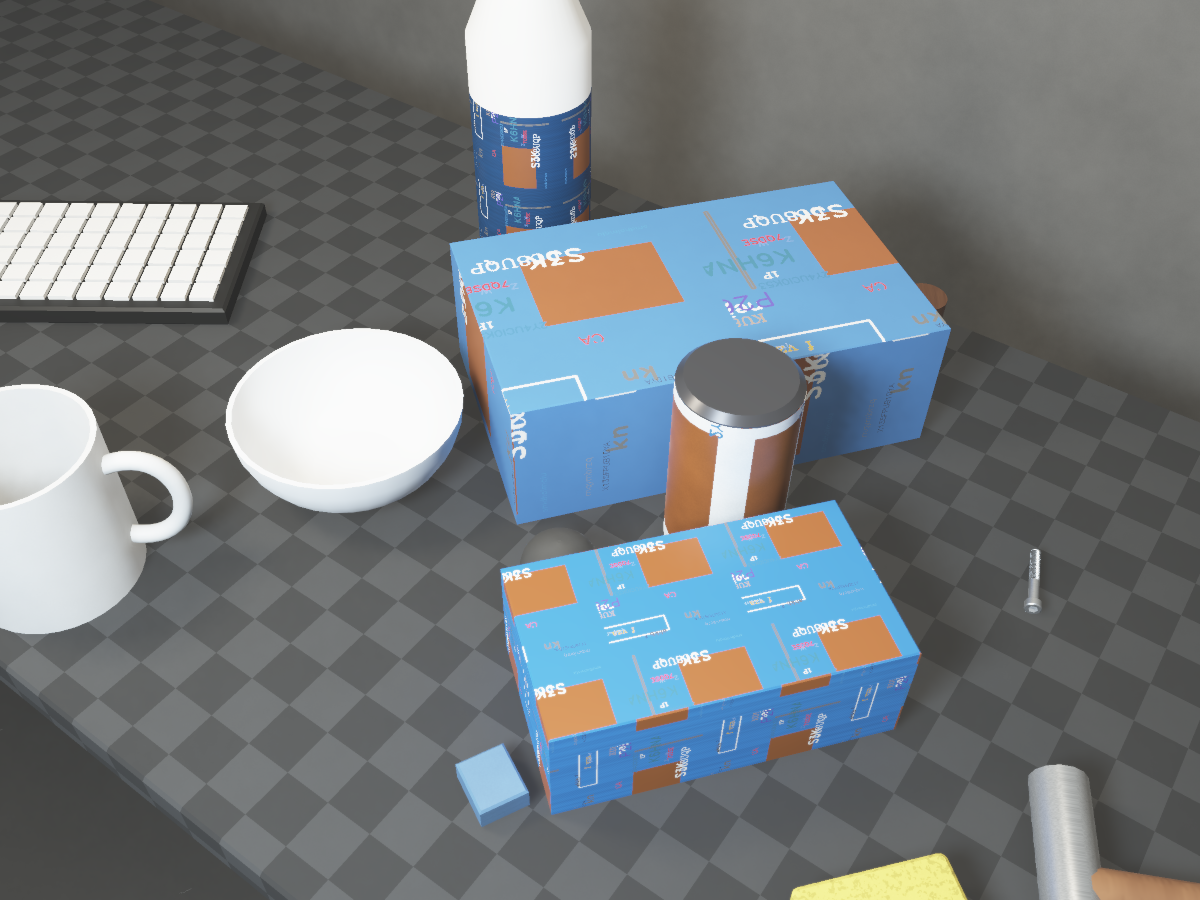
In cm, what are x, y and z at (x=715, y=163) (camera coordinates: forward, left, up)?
(112.9, -11.1, 27.6)

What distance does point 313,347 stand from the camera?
27.99 inches

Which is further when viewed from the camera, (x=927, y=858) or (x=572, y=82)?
(x=572, y=82)

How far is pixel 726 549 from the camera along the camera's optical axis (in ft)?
1.891

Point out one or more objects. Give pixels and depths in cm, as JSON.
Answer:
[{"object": "bolt", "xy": [1034, 584], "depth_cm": 63.7}, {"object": "bowl", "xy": [346, 419], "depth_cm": 72.5}]

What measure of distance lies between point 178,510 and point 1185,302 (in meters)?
0.770

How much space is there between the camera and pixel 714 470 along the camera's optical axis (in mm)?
587

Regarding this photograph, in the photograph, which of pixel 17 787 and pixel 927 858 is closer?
pixel 927 858

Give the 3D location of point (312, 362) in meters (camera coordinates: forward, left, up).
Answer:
(0.715, 0.176, 0.053)

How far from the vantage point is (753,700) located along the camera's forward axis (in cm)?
52.3

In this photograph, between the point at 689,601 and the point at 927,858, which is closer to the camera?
the point at 927,858

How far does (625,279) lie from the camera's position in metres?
0.692

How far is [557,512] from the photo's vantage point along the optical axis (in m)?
0.675

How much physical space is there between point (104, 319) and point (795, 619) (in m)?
0.519

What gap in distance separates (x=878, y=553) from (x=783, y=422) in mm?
136

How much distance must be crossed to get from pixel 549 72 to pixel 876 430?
0.288 metres

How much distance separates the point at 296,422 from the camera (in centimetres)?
71.2

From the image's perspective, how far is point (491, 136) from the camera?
2.358 feet
